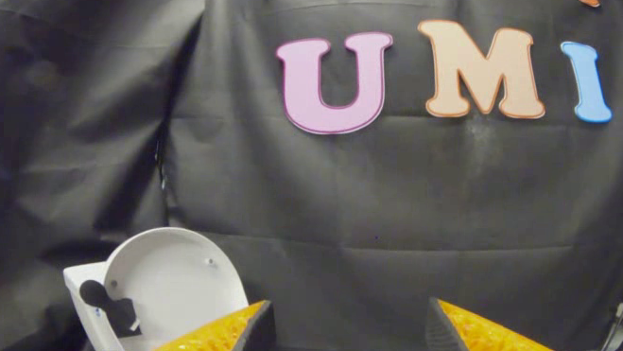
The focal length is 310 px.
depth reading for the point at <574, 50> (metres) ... 0.573
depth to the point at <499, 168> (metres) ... 0.632
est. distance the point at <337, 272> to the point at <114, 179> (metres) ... 0.638
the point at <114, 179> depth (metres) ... 0.688
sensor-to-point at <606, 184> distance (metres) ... 0.544
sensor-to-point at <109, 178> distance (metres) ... 0.673
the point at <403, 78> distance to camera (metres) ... 0.694
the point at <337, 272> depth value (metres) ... 0.733
